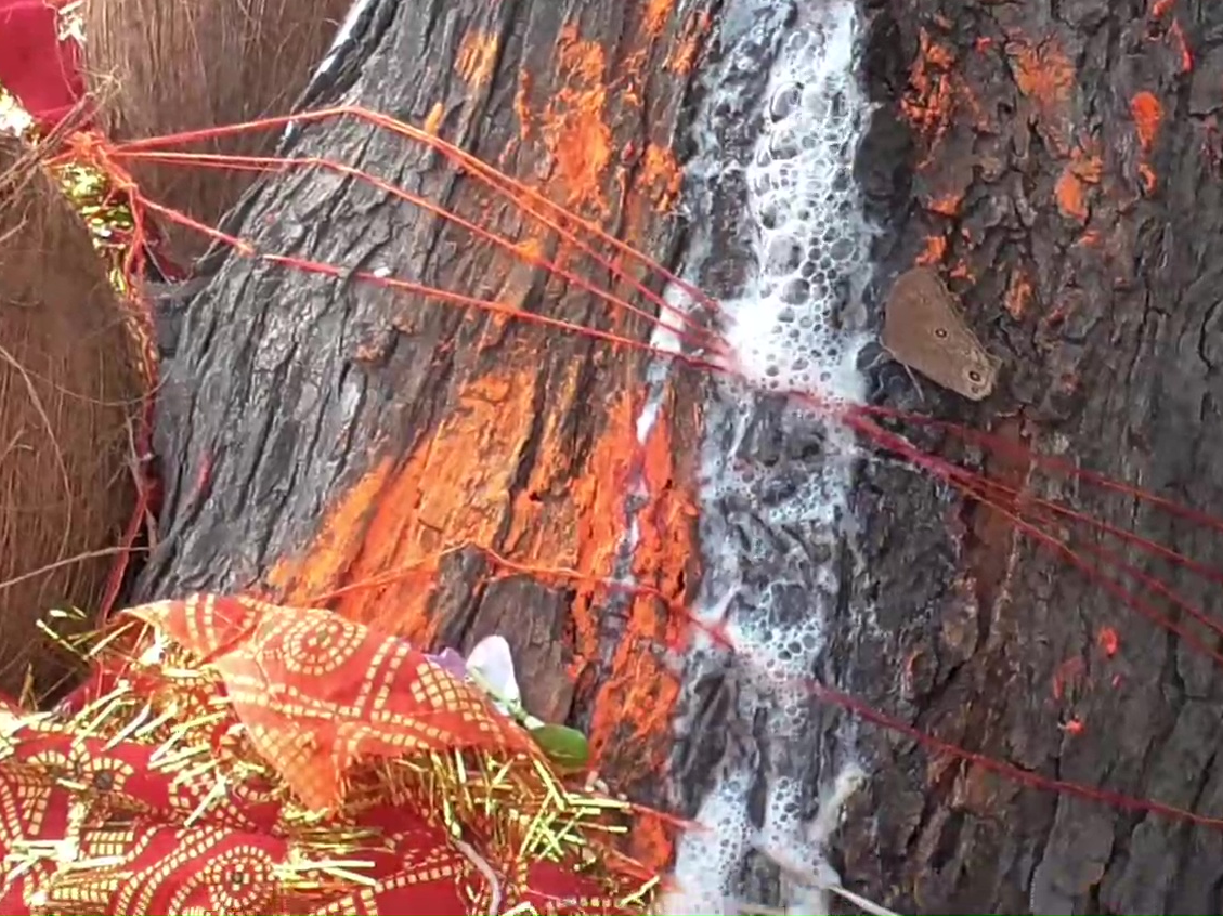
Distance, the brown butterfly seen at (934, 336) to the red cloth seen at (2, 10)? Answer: It comes to 0.404 metres.
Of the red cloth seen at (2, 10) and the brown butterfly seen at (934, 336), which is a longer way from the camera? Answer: The farther one is the red cloth.
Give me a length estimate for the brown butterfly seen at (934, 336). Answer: About 0.039 metres, I think.
